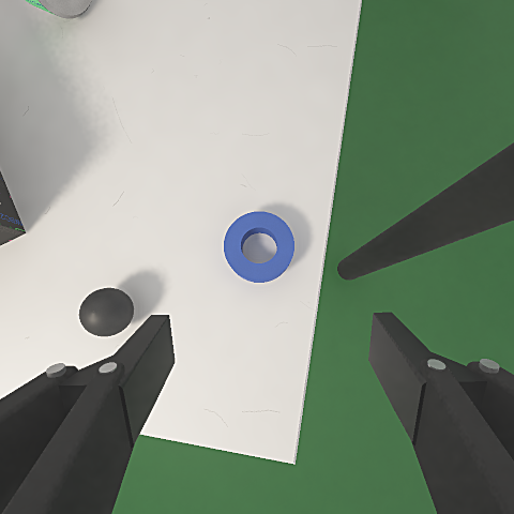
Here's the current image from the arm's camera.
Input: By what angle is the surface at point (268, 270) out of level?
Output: 0°
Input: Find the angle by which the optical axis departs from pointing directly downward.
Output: 11°
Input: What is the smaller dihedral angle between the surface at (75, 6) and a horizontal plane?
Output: 90°
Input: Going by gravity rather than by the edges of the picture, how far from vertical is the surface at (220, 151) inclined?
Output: 90°
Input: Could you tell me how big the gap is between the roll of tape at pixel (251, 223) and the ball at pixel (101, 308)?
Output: 0.087 m
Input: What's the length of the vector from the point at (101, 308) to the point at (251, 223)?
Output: 0.136 m
